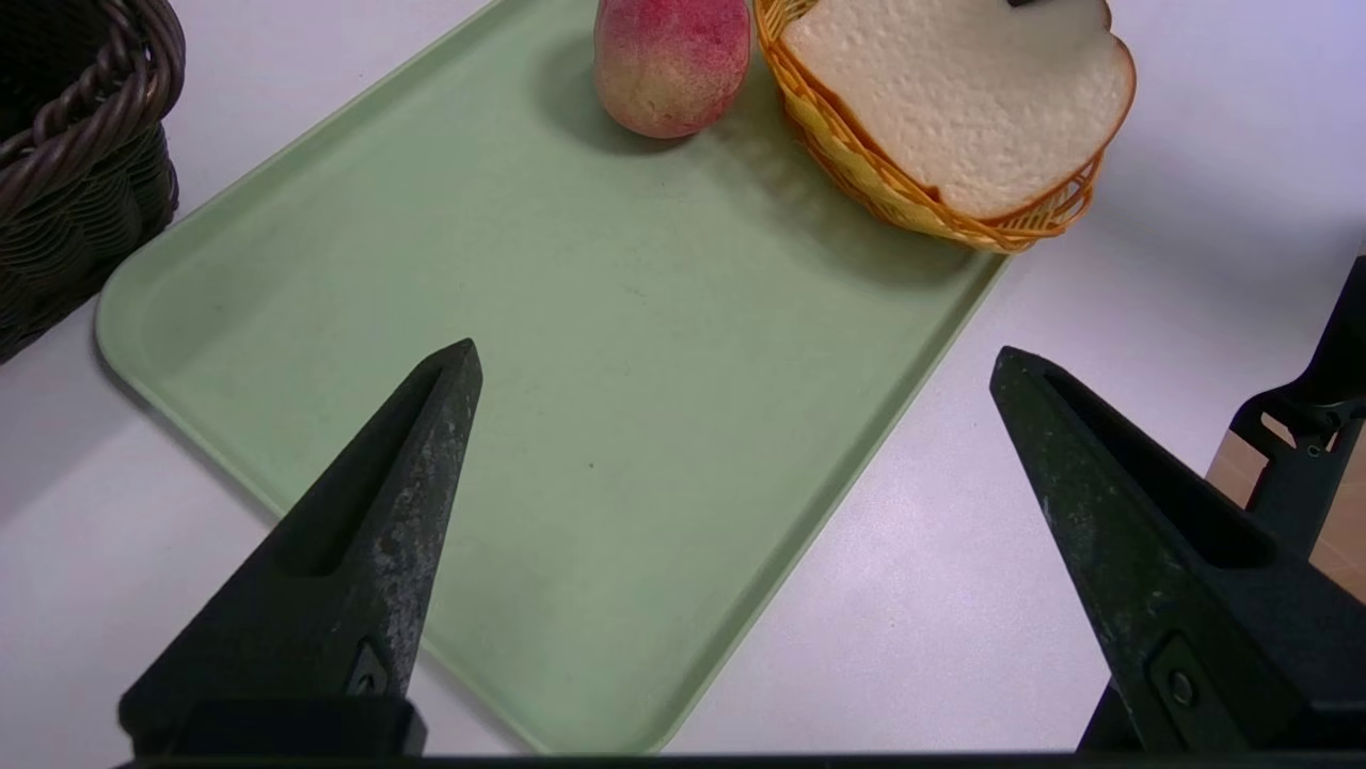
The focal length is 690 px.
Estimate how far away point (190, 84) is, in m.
0.298
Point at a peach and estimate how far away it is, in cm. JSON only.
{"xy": [670, 44], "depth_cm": 27.5}
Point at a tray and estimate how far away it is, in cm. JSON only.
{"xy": [709, 322], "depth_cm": 30.6}
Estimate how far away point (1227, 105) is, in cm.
41.9
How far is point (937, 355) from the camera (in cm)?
32.1
